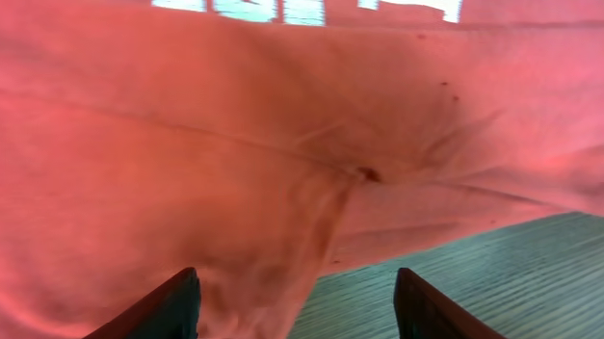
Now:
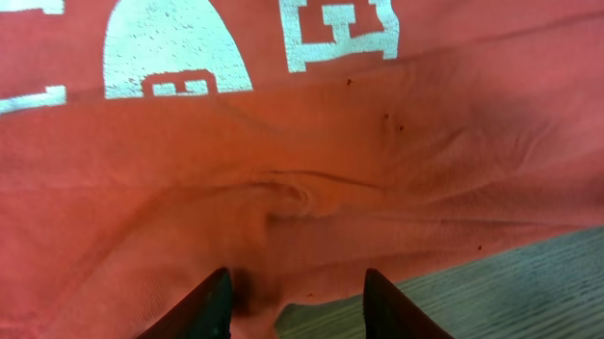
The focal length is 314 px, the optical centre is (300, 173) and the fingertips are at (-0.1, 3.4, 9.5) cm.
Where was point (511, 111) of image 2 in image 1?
[538, 100]
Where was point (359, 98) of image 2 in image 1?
[425, 57]
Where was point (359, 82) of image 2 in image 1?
[428, 39]
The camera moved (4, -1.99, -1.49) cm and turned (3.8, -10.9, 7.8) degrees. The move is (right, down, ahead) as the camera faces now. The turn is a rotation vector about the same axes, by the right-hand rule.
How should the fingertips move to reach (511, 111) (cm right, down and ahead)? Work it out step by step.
In image 1: (538, 100)
Lens distortion: small
Without the rotation = (538, 100) rotated by (-3.8, 10.9, -7.8) degrees = (629, 69)
Parallax in x = 629 − 511 = 118 px
Pixels from centre = 629 − 300 = 329 px
Depth = (focal length × move right − pixels from centre × move ahead) ÷ parallax = (314 × 4 − 329 × (-1.49)) ÷ 118 = (1256 − (-490.21)) ÷ 118 = 1746.21 ÷ 118 = 14.8 cm
Right of the camera ≈ 10.1 cm
Down from the camera ≈ -3.0 cm
Offset = (right, down, depth) − fingertips = (10.1, -3.0, 14.8) − (-0.1, 3.4, 9.5) = (10.2, -6.4, 5.3) cm
Between the fingers? no
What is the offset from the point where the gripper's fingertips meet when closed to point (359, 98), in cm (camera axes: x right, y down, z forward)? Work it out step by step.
In image 1: (425, 57)
Lens distortion: small
Without the rotation = (425, 57) rotated by (-3.8, 10.9, -7.8) degrees = (479, 49)
Parallax in x = 479 − 359 = 120 px
Pixels from centre = 479 − 300 = 179 px
Depth = (focal length × move right − pixels from centre × move ahead) ÷ parallax = (314 × 4 − 179 × (-1.49)) ÷ 120 = (1256 − (-266.71)) ÷ 120 = 1522.71 ÷ 120 = 12.7 cm
Right of the camera = (x − centre x) × depth ÷ focal length = (359 − 300) × 12.7 ÷ 314 = 2.4 cm
Down from the camera = (y − centre y) × depth ÷ focal length = (98 − 173) × 12.7 ÷ 314 = -3.0 cm
Offset = (right, down, depth) − fingertips = (2.4, -3.0, 12.7) − (-0.1, 3.4, 9.5) = (2.5, -6.4, 3.2) cm
Between the fingers? no
